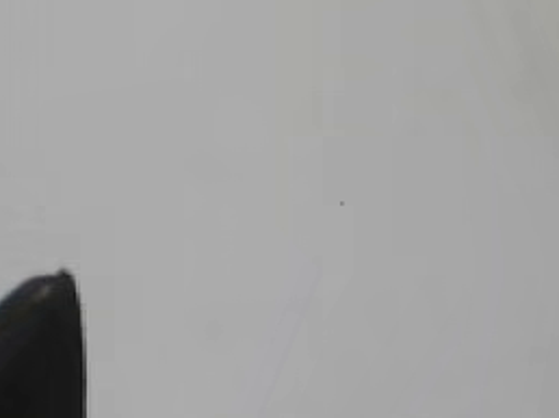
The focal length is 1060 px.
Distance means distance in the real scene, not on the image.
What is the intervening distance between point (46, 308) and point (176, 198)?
0.323m

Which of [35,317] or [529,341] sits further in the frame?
[529,341]

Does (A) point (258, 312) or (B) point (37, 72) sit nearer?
(A) point (258, 312)

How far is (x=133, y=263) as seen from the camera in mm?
413

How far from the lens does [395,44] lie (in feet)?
1.610

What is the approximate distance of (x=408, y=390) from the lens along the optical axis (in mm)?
389

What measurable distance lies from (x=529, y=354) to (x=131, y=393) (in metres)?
0.145

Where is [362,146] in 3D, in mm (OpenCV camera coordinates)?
(36, -27, 453)

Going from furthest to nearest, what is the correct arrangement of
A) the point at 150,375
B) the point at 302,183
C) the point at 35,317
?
the point at 302,183, the point at 150,375, the point at 35,317

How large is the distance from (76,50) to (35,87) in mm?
27

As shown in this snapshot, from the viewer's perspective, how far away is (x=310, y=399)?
1.263ft

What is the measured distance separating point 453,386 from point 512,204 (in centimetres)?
8.8

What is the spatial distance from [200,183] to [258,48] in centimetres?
8.1

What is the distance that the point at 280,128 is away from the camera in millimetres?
456

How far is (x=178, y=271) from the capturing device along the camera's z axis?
1.352ft

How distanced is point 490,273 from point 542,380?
0.152ft

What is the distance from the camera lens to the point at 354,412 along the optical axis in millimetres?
383

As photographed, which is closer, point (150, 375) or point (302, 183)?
point (150, 375)

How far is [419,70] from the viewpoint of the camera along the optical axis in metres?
0.481

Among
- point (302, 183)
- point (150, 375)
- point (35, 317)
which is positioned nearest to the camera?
point (35, 317)

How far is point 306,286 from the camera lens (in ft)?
1.348

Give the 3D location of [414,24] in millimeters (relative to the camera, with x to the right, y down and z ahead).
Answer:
(65, -88, 500)

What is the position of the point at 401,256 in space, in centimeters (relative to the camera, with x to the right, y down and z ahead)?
(4.8, 1.9, 42.2)
